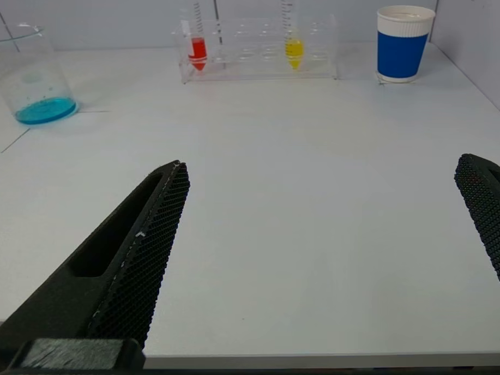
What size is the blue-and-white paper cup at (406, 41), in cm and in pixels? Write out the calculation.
Actual size ≈ 10.8 cm
Edges: (406, 5), (406, 82)
Apparent size = 82 − 5 = 77 px
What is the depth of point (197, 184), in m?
0.340
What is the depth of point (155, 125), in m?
0.431
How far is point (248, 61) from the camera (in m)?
0.560
